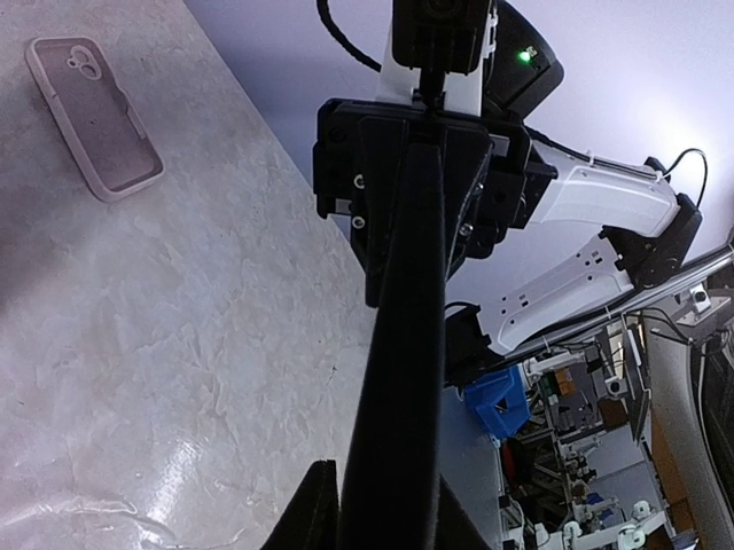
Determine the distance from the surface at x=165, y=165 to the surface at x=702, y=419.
220.9 in
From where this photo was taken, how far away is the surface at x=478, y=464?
29.4 in
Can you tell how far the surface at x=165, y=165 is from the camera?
12.3 in
